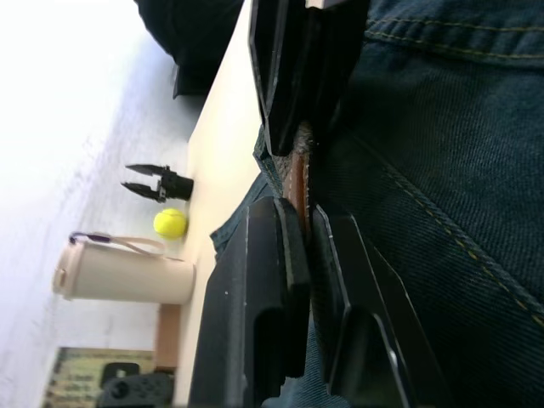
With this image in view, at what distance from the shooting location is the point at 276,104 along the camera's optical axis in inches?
4.34

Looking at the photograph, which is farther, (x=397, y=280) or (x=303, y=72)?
(x=303, y=72)

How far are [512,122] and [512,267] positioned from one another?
4.1cm

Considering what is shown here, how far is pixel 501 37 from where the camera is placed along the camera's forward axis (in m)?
0.101

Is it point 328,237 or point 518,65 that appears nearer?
point 328,237

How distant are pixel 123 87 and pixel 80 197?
1.180 ft

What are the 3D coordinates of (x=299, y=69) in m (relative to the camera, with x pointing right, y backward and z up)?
(0.009, -0.107, 0.043)

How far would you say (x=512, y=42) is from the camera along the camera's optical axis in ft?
0.321

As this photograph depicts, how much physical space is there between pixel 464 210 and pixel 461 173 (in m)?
0.012

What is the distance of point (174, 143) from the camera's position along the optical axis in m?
0.861

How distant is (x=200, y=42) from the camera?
83.9 cm

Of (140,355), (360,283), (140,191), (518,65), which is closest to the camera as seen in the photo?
(360,283)

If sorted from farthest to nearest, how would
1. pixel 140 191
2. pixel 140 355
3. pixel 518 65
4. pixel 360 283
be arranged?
pixel 140 191, pixel 140 355, pixel 518 65, pixel 360 283

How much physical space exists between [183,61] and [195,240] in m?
0.538

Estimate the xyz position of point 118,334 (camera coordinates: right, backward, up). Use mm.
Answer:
(-255, -556, -219)

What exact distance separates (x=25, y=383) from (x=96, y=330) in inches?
4.27

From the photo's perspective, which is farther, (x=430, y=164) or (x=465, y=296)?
(x=430, y=164)

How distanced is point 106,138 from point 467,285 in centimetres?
85.8

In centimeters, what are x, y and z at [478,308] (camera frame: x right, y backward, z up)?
(4.8, -7.6, -2.4)

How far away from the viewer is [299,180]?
9.2 centimetres

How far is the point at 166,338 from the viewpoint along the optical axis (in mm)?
519

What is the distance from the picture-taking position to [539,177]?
7.7 cm

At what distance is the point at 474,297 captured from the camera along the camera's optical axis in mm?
78
